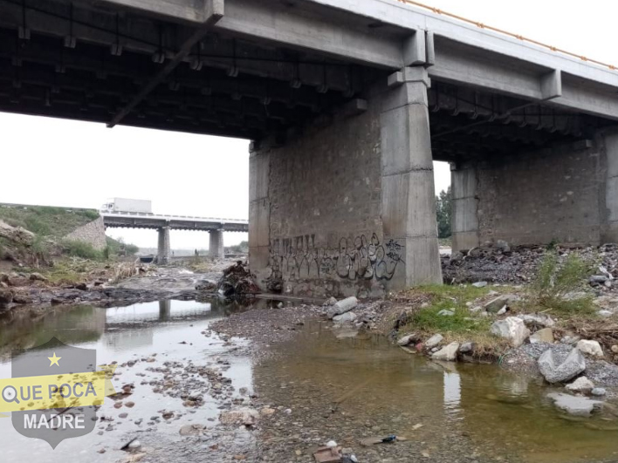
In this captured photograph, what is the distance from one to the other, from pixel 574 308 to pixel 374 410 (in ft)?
14.1

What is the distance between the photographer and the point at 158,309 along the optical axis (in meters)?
15.2

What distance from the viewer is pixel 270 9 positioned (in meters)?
11.1

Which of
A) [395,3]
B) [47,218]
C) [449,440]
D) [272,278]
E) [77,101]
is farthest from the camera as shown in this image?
[47,218]

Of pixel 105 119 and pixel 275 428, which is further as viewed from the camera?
pixel 105 119

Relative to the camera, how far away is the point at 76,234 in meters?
51.6

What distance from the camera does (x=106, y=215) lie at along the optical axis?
65.3m

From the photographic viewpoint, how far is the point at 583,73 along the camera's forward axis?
53.8 ft

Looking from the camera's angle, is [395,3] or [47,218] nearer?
[395,3]

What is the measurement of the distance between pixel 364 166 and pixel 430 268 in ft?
12.3

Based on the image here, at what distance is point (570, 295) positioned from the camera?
7.72 metres

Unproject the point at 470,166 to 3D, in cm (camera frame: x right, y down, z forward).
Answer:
(861, -345, 2509)

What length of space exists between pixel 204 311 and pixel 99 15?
325 inches

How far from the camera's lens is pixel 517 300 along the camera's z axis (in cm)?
823

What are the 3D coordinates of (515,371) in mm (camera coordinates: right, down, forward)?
(2619, 1772, 5951)

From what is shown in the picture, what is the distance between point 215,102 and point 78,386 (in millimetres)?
11669

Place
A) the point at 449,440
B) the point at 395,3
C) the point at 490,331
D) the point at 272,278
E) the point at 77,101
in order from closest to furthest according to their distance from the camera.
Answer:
the point at 449,440, the point at 490,331, the point at 395,3, the point at 77,101, the point at 272,278

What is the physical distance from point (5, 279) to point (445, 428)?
20060mm

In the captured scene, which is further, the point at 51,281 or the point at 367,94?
the point at 51,281

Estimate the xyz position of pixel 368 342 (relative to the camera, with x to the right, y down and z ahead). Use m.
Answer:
(1.06, 1.96, 8.31)

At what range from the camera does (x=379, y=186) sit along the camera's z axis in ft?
43.9

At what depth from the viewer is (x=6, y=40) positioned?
36.8ft

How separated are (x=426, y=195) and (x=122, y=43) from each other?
8188 mm
